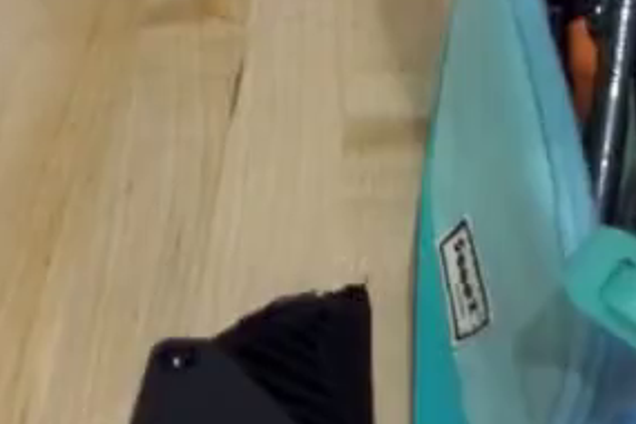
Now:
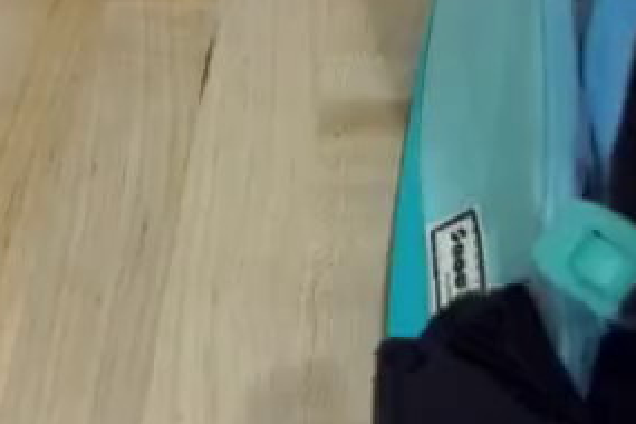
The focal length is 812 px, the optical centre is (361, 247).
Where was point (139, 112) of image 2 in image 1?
[172, 134]
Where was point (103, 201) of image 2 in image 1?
[139, 220]
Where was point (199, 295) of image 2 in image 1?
[231, 308]
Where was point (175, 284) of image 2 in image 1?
[207, 298]
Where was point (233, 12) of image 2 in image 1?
[261, 37]
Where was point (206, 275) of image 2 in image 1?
[237, 288]
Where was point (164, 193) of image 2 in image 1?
[196, 210]
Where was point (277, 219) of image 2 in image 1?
[305, 234]
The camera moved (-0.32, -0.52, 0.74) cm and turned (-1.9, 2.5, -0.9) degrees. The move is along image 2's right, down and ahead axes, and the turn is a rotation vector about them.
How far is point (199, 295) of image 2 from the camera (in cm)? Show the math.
Match in image 1: (231, 308)
Lens distortion: small
With the camera's turn undone = (231, 308) rotated by (1.9, -2.5, 0.9) degrees = (194, 279)
Shift in y = 279 - 295 = -16 px
Pixels from centre = 279 - 247 = 32 px
Depth = (focal length × move down - pixels from centre × move ahead) / shift = (812 × (-0.52) - 32 × 0.74) / (-16) = (-422.24 - 23.68) / (-16) = -445.92 / (-16) = 27.9 cm
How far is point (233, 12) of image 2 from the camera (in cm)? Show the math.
Match in image 1: (261, 37)
Lens distortion: small
With the camera's turn undone = (261, 37) rotated by (1.9, -2.5, 0.9) degrees = (227, 5)
Shift in y = 5 - 12 = -7 px, too small to triangulate
Depth ≈ 32.3 cm
